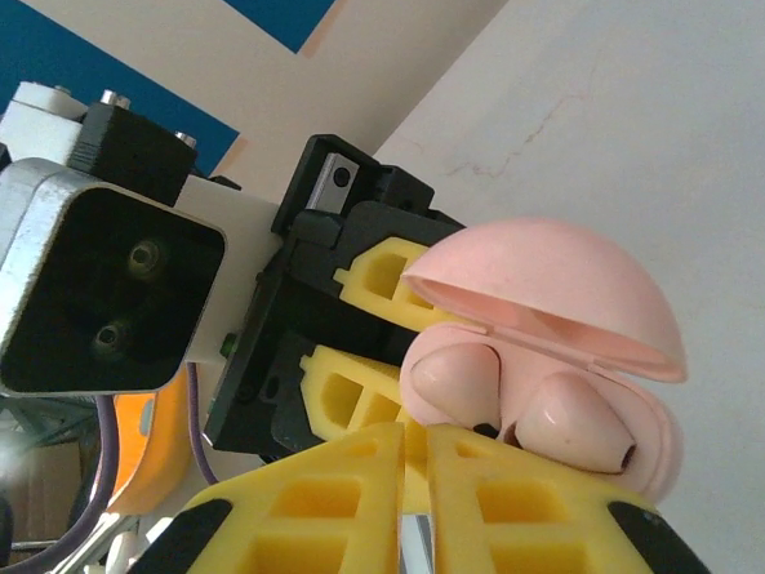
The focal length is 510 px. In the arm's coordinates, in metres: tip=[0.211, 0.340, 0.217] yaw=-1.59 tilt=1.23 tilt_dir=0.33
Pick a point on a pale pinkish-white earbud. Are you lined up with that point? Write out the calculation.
Pale pinkish-white earbud: at (569, 425)
Where the gripper would land if it went straight down: (755, 546)
Offset right in the picture ≈ 0.032 m, after correcting for the viewing angle (in raw pixels, the point is left of the landing spot)
Offset up in the picture ≈ -0.003 m
Picture right, in the arm's axes = (cos(yaw), sin(yaw)) = (cos(-1.59), sin(-1.59)) = (-0.019, -1.000)
Picture up, in the arm's axes = (-sin(yaw), cos(yaw)) = (1.000, -0.019)
Move = offset right × picture right + offset up × picture up = 0.032 × (-0.019, -1.000) + (-0.003) × (1.000, -0.019) = (-0.004, -0.032) m
New position = tip + move = (0.211, 0.340) + (-0.004, -0.032) = (0.207, 0.308) m
Distance to move = √((-0.004)² + (-0.032)²) = 0.032 m
Lined up (within 0.02 m)? 0.032 ≥ 0.02, so no
